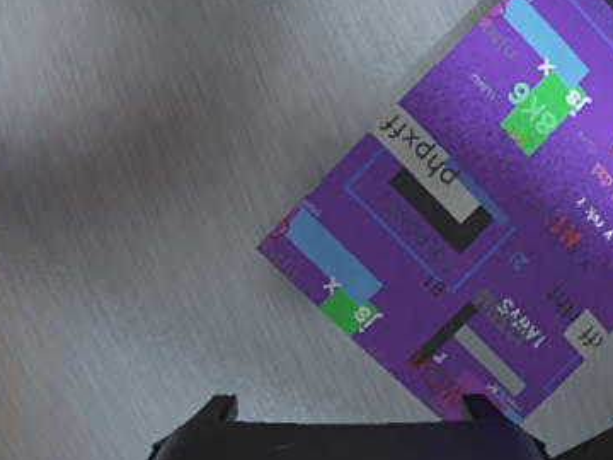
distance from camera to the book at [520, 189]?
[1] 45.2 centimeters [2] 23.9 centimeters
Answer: 2
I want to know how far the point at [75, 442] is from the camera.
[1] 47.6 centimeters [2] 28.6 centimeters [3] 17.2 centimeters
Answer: 2
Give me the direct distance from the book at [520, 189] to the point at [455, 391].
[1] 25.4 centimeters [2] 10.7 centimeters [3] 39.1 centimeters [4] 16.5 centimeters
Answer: 2
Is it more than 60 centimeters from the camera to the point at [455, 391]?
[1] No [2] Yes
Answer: 1
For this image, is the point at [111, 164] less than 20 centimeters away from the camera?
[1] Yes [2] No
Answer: 2
